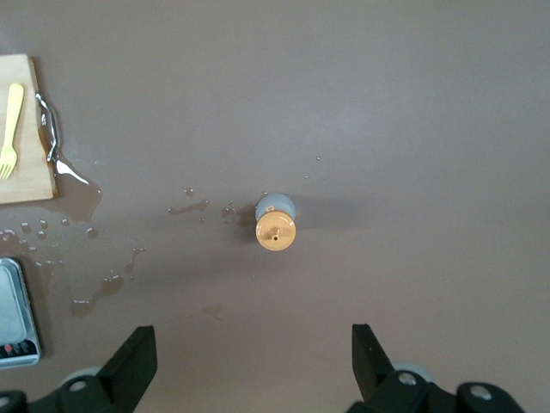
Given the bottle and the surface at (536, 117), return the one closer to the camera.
The bottle.

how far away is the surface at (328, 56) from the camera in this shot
Roughly 56.3 cm.

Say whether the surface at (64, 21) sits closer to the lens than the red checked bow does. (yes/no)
Not in view.

